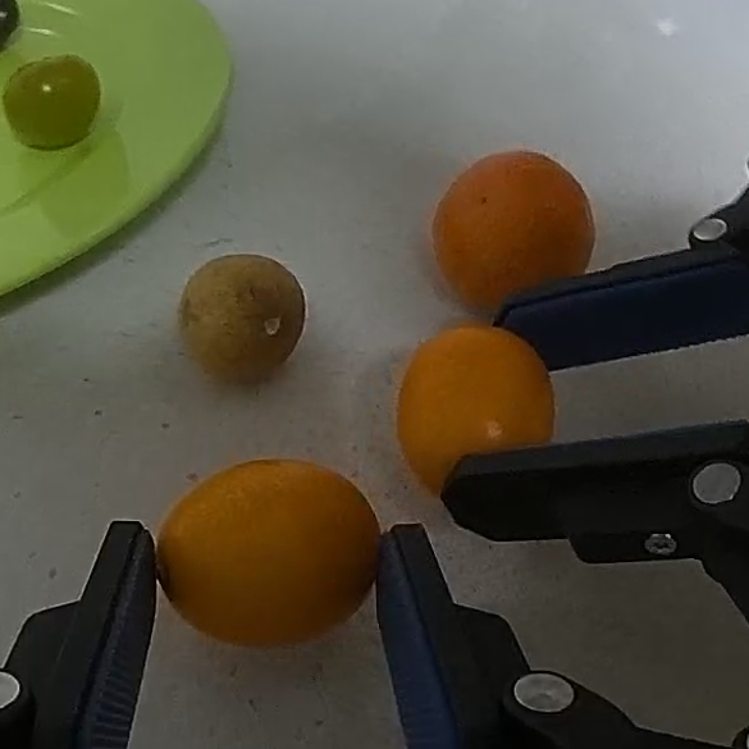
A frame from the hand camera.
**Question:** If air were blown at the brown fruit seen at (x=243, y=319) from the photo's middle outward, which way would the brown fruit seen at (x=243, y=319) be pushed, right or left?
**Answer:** left

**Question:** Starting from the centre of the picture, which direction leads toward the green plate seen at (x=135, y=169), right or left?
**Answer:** left

